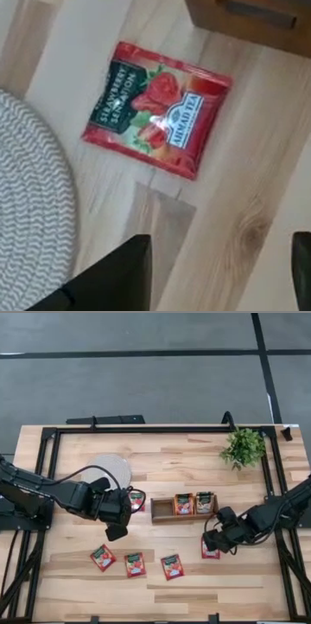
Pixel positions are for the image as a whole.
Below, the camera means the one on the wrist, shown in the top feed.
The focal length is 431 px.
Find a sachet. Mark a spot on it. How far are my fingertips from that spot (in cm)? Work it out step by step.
Where the fingertips would meet: at (224, 255), depth ≈ 11.0 cm
Sachet: at (155, 110), depth ≈ 25.7 cm
Forward = object depth − fingertip depth = 25.7 − 11.0 = 14.7 cm
Right of the fingertips ≈ -2.8 cm
Down from the fingertips ≈ -6.1 cm
Distance = √(forward² + right² + down²) = √(14.7² + (-2.8)² + (-6.1)²) = 16.2 cm
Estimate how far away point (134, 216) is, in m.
0.26
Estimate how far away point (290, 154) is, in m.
0.25
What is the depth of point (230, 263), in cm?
25.1
